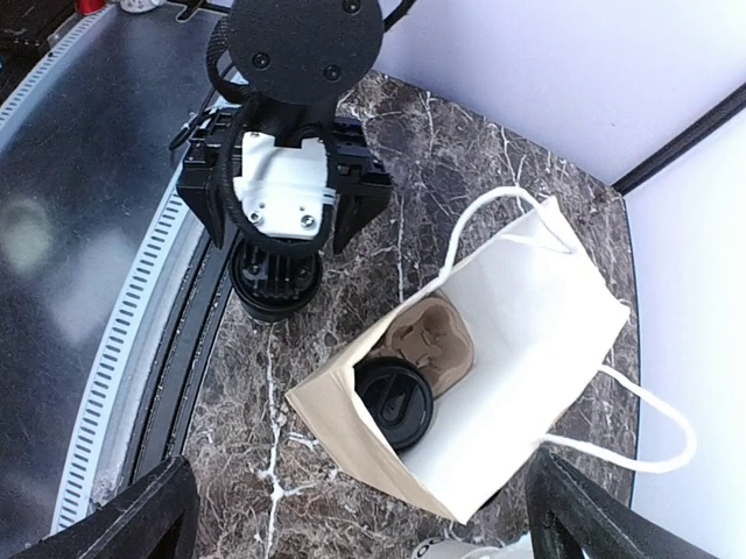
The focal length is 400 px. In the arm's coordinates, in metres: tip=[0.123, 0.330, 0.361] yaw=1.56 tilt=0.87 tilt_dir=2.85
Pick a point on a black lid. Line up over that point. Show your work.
Black lid: pixel (392, 387)
Where the gripper would land: (263, 439)
Gap right in the image ≈ 0.095 m
Gap up in the image ≈ 0.051 m
Image right, in the arm's axes = (cos(yaw), sin(yaw)) = (cos(1.56), sin(1.56)) = (0.011, 1.000)
Image up, in the arm's axes = (-sin(yaw), cos(yaw)) = (-1.000, 0.011)
Move = gap right * image right + gap up * image up = 0.095 * (0.011, 1.000) + 0.051 * (-1.000, 0.011) = (-0.050, 0.096) m
Target = tip + move = (0.123, 0.330) + (-0.050, 0.096) = (0.073, 0.426) m
Distance to move = sqrt((-0.050)^2 + 0.096^2) = 0.108 m
Already lined up (within 0.02 m)? 0.108 >= 0.02, so no
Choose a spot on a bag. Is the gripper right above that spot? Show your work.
Bag: pixel (534, 303)
Where the gripper would land: (263, 439)
Gap right in the image ≈ 0.216 m
Gap up in the image ≈ 0.119 m
Image right, in the arm's axes = (cos(yaw), sin(yaw)) = (cos(1.56), sin(1.56)) = (0.011, 1.000)
Image up, in the arm's axes = (-sin(yaw), cos(yaw)) = (-1.000, 0.011)
Move = gap right * image right + gap up * image up = 0.216 * (0.011, 1.000) + 0.119 * (-1.000, 0.011) = (-0.117, 0.217) m
Target = tip + move = (0.123, 0.330) + (-0.117, 0.217) = (0.006, 0.547) m
Distance to move = sqrt((-0.117)^2 + 0.217^2) = 0.247 m
Lined up (within 0.02 m)? 0.247 >= 0.02, so no
